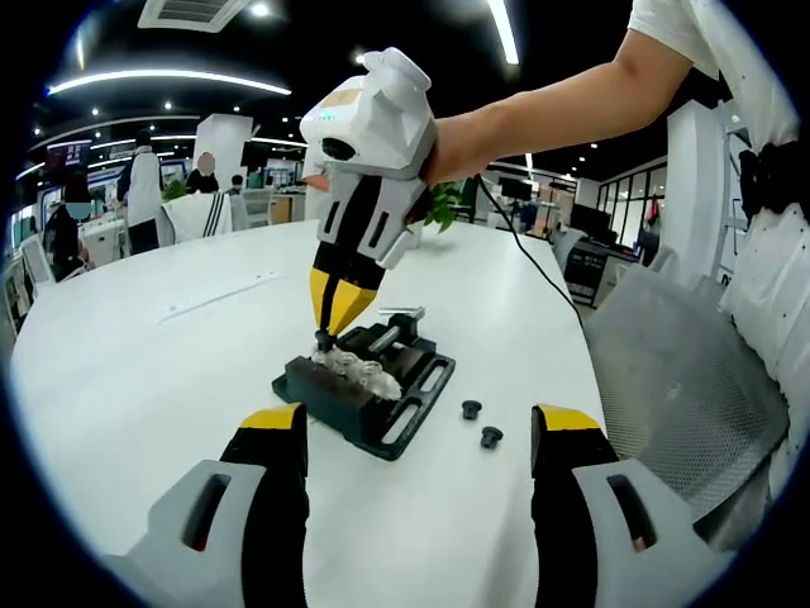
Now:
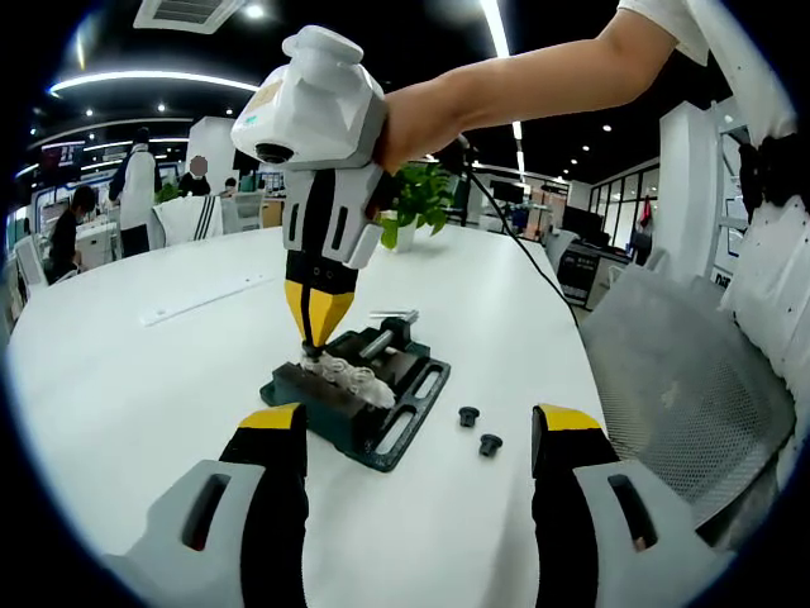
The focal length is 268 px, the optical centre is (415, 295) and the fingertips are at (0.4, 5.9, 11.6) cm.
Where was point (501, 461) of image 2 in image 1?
[501, 454]
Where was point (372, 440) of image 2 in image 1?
[379, 430]
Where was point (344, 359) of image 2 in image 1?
[354, 353]
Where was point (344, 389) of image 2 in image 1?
[354, 382]
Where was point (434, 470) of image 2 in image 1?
[437, 460]
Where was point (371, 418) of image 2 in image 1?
[378, 410]
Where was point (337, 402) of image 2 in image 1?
[347, 393]
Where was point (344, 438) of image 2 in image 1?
[353, 429]
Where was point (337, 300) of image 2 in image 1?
[363, 294]
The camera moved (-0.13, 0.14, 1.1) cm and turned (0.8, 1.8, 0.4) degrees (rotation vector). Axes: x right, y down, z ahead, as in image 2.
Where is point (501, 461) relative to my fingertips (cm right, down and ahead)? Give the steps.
Same point in image 1: (501, 454)
Lens distortion: too large to triangulate
Estimated depth ≈ 18.2 cm
Right of the camera ≈ 7.1 cm
Down from the camera ≈ 13.8 cm
From the fingertips = (right, down, depth) - fingertips = (7.1, 13.8, 18.2) - (0.4, 5.9, 11.6) = (6.7, 7.9, 6.6) cm
Between the fingers? no
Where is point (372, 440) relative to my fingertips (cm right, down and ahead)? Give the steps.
Same point in image 1: (379, 430)
Lens distortion: too large to triangulate
Estimated depth ≈ 18.6 cm
Right of the camera ≈ -3.3 cm
Down from the camera ≈ 11.3 cm
From the fingertips = (right, down, depth) - fingertips = (-3.3, 11.3, 18.6) - (0.4, 5.9, 11.6) = (-3.7, 5.4, 7.0) cm
Between the fingers? no
